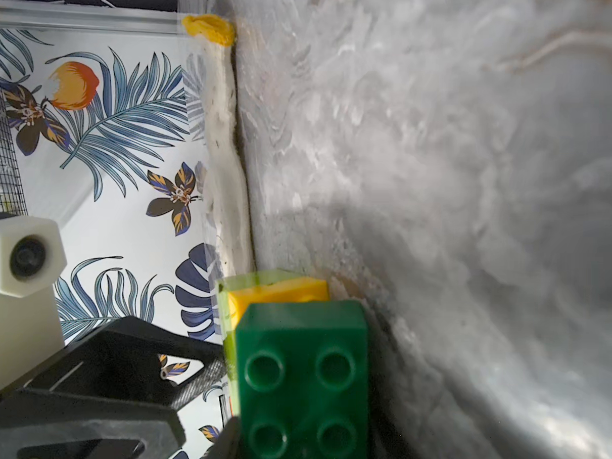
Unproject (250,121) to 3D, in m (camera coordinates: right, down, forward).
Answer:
(-0.030, -0.055, 0.188)

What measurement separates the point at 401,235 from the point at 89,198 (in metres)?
0.709

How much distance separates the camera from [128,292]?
675 millimetres

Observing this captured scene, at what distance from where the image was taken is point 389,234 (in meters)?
0.080

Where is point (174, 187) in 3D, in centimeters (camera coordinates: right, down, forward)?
(-26.4, -7.7, 68.9)

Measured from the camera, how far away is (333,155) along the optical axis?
102 mm

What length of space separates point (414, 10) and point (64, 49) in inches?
29.34

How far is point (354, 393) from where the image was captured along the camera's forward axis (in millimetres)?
76

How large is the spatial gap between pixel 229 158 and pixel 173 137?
0.518 m

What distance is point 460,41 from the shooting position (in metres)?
0.056

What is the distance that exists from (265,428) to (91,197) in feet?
2.275

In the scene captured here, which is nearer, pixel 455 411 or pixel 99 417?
pixel 455 411

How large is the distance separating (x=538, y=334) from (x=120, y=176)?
72.8cm

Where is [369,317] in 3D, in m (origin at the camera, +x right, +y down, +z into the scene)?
(0.017, 0.023, 0.093)

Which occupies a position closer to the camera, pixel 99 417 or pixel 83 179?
pixel 99 417

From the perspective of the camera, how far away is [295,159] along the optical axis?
132 mm

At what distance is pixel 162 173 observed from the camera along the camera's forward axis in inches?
26.78

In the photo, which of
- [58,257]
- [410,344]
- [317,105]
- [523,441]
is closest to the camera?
[523,441]

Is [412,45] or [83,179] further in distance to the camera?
[83,179]

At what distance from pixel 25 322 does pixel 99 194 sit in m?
0.550

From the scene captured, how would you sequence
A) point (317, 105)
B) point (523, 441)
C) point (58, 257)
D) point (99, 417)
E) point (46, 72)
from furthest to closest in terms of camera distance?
point (46, 72)
point (58, 257)
point (99, 417)
point (317, 105)
point (523, 441)

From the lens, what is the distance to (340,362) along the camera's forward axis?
77 millimetres

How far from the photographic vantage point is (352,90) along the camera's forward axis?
8.8 centimetres
